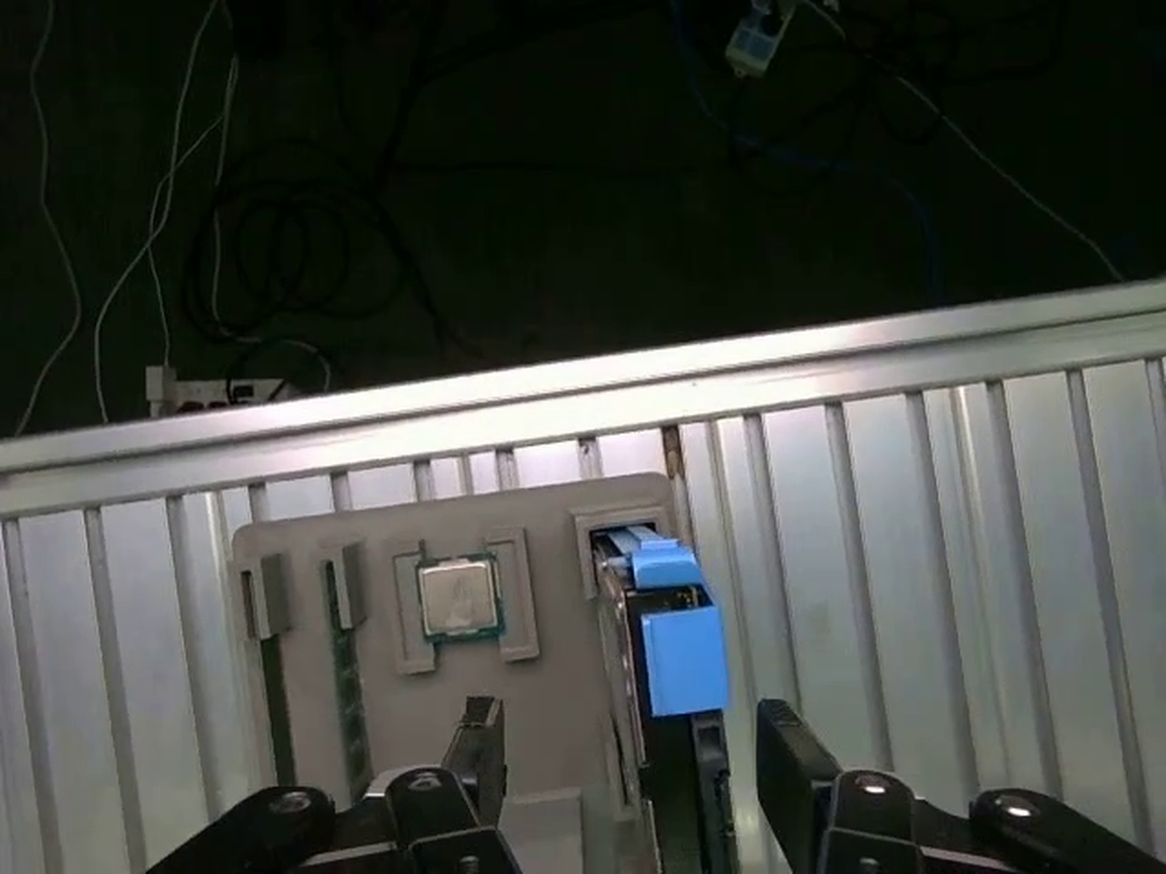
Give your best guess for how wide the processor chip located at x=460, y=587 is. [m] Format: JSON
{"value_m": 0.033}

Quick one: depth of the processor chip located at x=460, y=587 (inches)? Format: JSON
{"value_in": 12.7}

